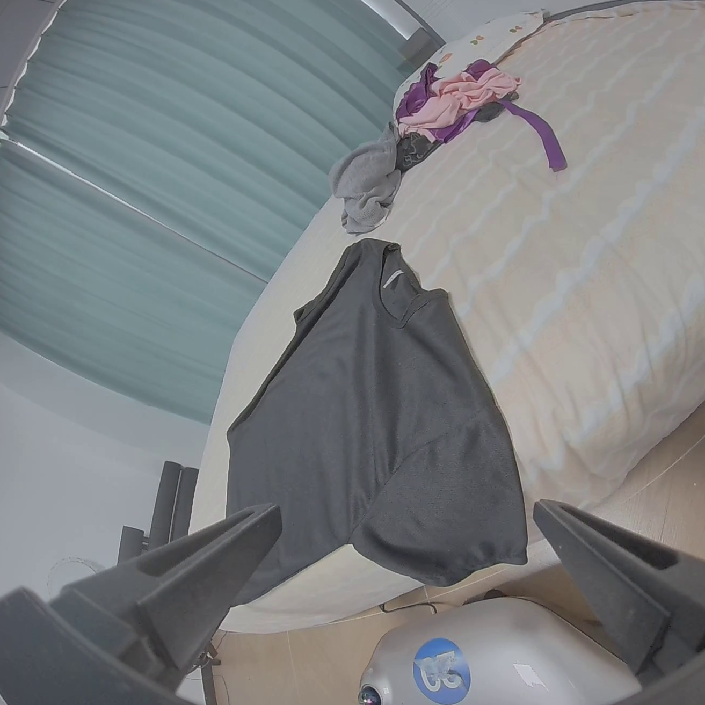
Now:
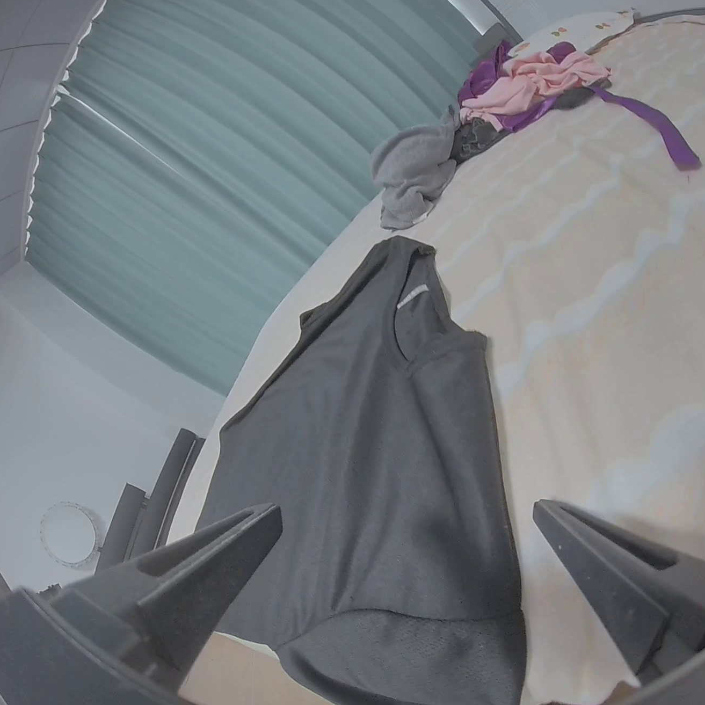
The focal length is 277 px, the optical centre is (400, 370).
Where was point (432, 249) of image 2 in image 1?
[397, 246]
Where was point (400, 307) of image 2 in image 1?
[384, 288]
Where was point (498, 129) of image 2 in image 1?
[432, 141]
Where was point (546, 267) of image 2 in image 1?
[475, 246]
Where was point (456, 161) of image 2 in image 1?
[401, 170]
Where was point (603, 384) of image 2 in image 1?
[510, 297]
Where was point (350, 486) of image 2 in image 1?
[381, 398]
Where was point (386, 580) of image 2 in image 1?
[421, 430]
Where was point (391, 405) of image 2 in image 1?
[395, 346]
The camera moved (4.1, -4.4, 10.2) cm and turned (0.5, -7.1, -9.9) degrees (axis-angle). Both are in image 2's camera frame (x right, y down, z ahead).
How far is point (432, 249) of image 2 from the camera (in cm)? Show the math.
In image 1: (397, 246)
Lens distortion: small
Without the rotation = (397, 246) rotated by (-0.5, 7.1, 9.9) degrees = (453, 252)
Disparity in x = 453 - 432 = 21 px
Pixels from centre = 453 - 400 = 53 px
Depth = (focal length × move right - pixels from centre × move ahead) / disparity = (277 × 4.1 - 53 × 10.2) / 21 = (1135.7 - 540.6) / 21 = 595.1 / 21 = 28.3 cm
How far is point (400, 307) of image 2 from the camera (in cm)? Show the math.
In image 1: (384, 288)
Lens distortion: small
Without the rotation = (384, 288) rotated by (-0.5, 7.1, 9.9) degrees = (432, 292)
Disparity in x = 432 - 400 = 32 px
Pixels from centre = 432 - 400 = 32 px
Depth = (focal length × move right - pixels from centre × move ahead) / disparity = (277 × 4.1 - 32 × 10.2) / 32 = (1135.7 - 326.4) / 32 = 809.3 / 32 = 25.3 cm
